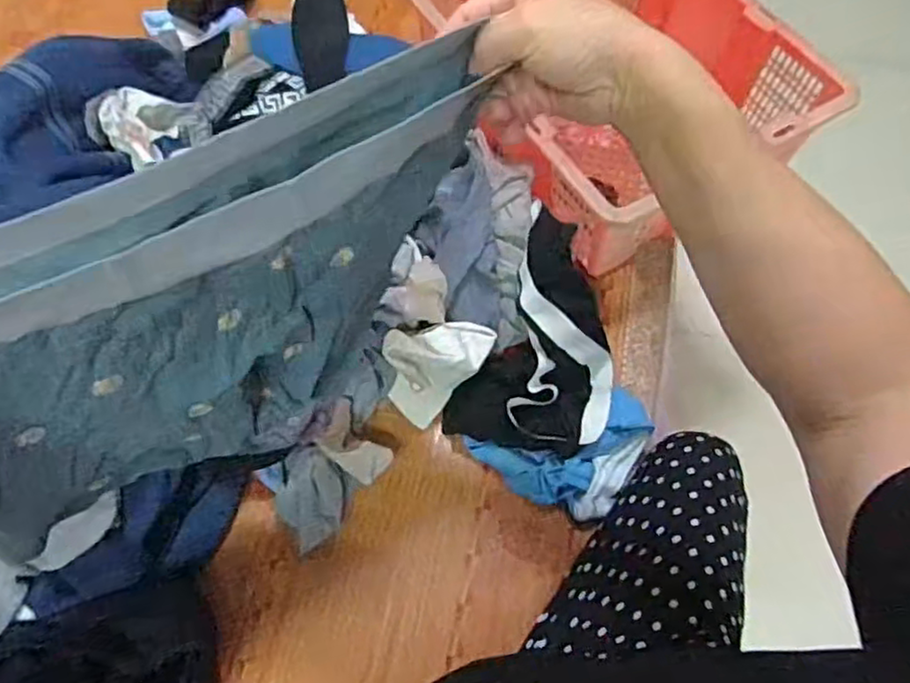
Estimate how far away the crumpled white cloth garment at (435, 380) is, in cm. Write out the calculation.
Edges: (382, 347), (494, 347)
Real span ~ 12.3 cm
Span in the image = 494 - 382 = 112 px
Focal length ~ 670 px
Depth = focal length * real span / span in the image = 670 * 12.3 / 112 = 73.6 cm
